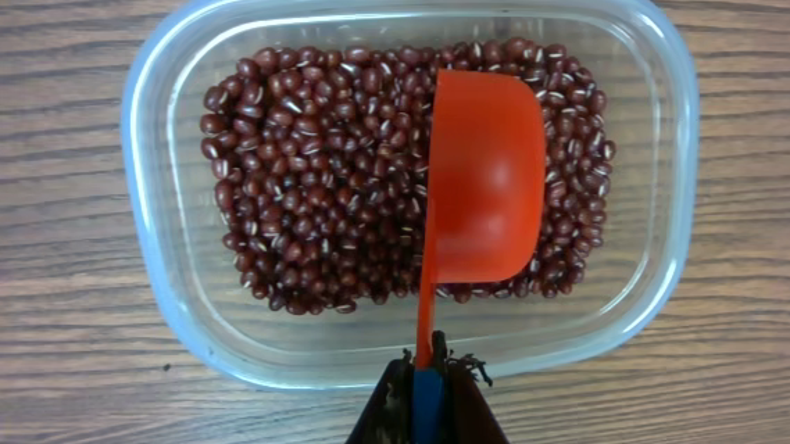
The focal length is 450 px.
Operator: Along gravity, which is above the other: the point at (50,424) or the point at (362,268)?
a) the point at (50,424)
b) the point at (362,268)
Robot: b
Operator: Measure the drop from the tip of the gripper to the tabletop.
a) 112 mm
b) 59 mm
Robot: a
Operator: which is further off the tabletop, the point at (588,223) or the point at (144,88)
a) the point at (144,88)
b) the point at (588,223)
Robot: a
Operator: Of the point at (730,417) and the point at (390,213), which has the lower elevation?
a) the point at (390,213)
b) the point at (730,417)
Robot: b
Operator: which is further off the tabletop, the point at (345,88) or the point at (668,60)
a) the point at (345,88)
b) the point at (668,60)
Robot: b
